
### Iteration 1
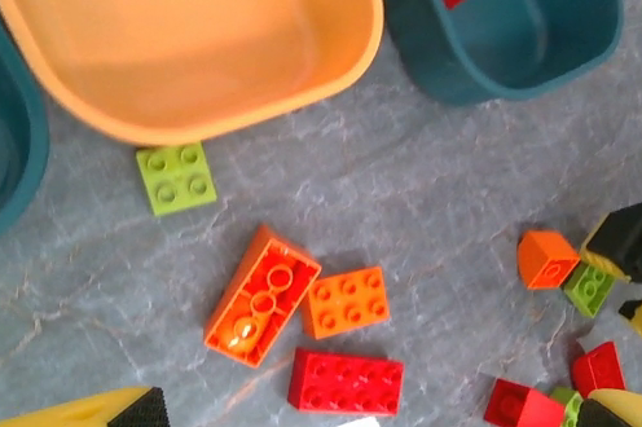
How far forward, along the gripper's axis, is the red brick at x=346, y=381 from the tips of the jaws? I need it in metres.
0.152 m
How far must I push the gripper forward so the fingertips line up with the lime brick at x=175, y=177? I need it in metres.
0.166 m

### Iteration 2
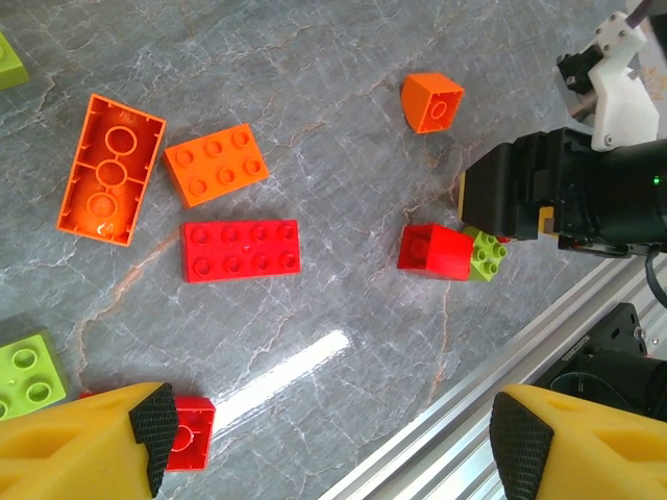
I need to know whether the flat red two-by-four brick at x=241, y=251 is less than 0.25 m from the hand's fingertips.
yes

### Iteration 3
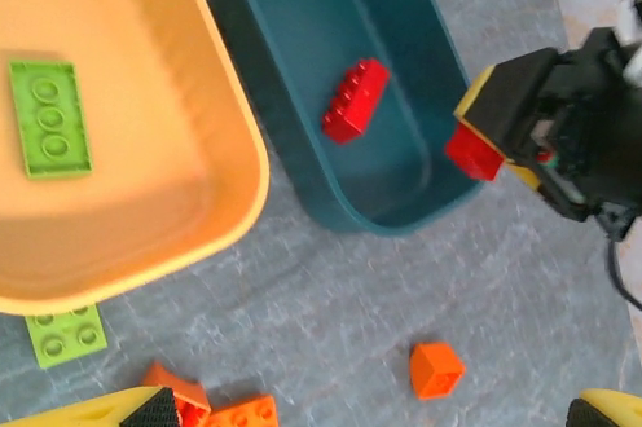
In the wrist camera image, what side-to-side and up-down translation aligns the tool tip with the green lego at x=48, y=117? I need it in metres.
left: 0.179 m and up: 0.004 m
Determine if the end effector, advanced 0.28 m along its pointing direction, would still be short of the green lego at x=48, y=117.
no
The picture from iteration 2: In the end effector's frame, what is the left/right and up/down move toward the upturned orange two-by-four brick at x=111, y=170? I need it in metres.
left: 0.105 m and up: 0.023 m
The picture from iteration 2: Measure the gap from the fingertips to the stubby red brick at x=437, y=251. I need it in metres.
0.196 m
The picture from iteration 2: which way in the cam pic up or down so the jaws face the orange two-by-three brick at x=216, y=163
up
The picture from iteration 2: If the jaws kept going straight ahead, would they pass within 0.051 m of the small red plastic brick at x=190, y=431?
no
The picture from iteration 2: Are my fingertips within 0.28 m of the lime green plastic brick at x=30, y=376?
yes
